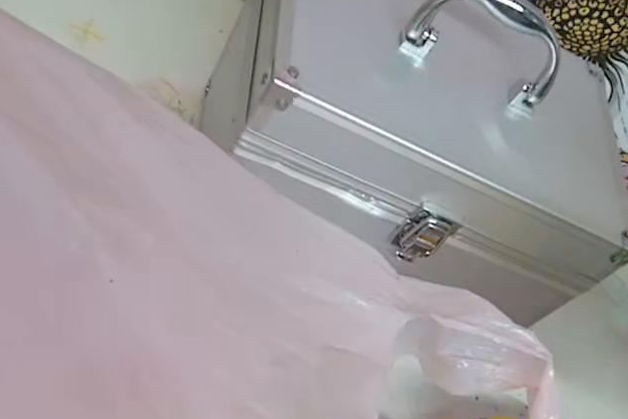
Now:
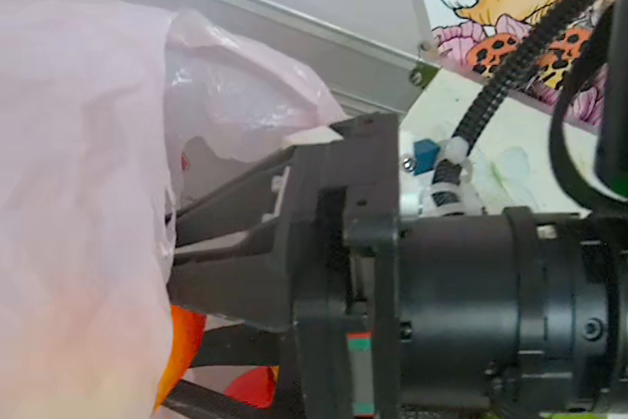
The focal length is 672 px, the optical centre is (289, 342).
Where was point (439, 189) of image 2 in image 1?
moved
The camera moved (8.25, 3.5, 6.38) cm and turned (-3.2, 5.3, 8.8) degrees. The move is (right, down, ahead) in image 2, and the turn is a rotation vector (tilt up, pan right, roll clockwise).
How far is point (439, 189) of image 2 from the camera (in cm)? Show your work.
Match in image 1: it moved, so can't triangulate
Estimated depth ≈ 19.6 cm
